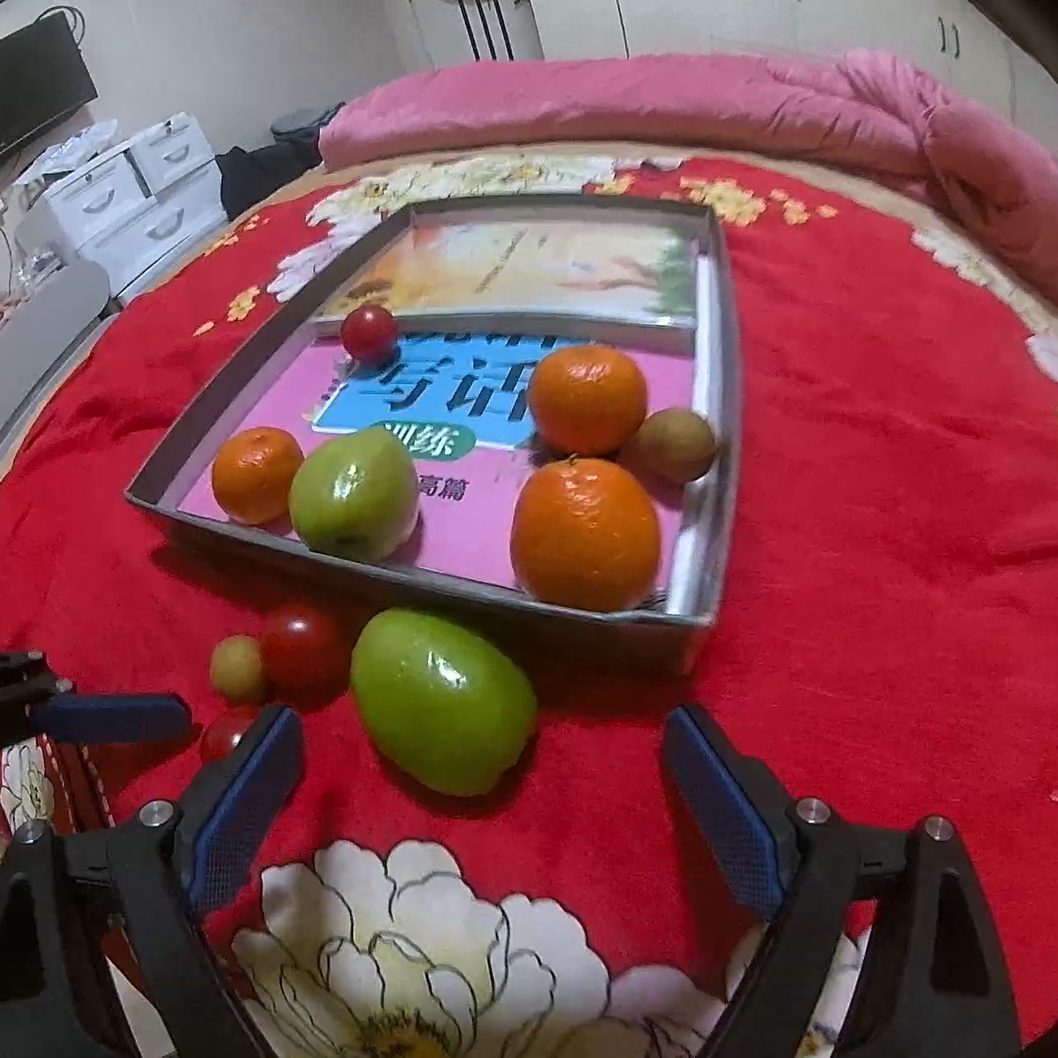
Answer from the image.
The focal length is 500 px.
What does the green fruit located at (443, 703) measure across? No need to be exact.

5 centimetres

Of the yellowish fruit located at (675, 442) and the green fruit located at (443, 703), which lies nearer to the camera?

the green fruit

